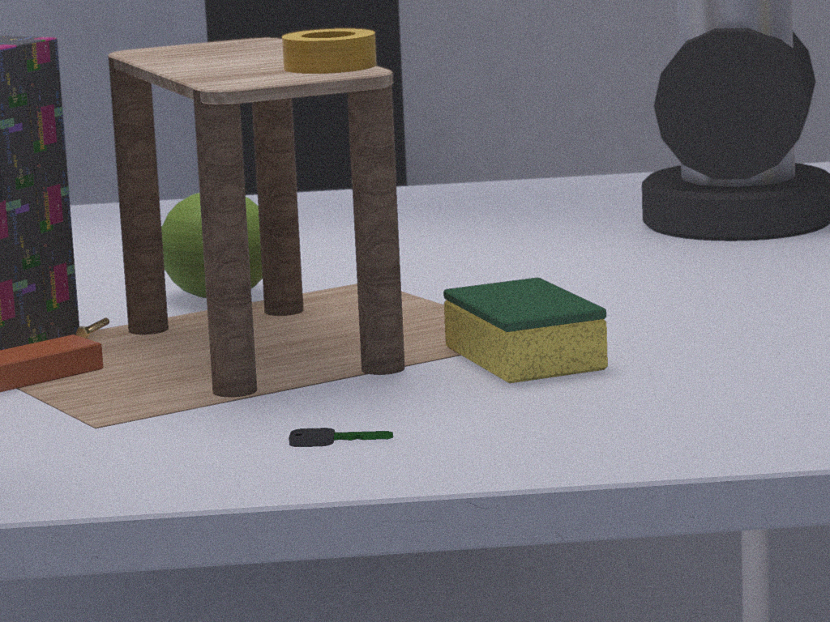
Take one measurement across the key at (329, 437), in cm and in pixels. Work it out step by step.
Real span ≈ 5.5 cm
Edge pixels: (288, 437), (392, 437)
Apparent span = 392 − 288 = 104 px
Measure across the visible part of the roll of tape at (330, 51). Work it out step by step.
Real span ≈ 5.3 cm
Edge pixels: (283, 51), (375, 51)
Apparent span = 375 − 283 = 92 px
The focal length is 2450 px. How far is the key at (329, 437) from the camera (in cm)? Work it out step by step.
Distance = focal length × real span ÷ apparent span = 2450 × 5.5 ÷ 104 = 129.6 cm
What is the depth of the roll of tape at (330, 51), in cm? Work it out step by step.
Distance = focal length × real span ÷ apparent span = 2450 × 5.3 ÷ 92 = 141.1 cm
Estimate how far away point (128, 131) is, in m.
1.531
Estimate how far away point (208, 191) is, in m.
1.379
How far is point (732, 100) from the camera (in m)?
1.748
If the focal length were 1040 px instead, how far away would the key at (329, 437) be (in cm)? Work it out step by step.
Distance = focal length × real span ÷ apparent span = 1040 × 5.5 ÷ 104 = 55.0 cm
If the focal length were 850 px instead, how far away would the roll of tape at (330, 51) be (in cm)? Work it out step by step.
Distance = focal length × real span ÷ apparent span = 850 × 5.3 ÷ 92 = 49.0 cm
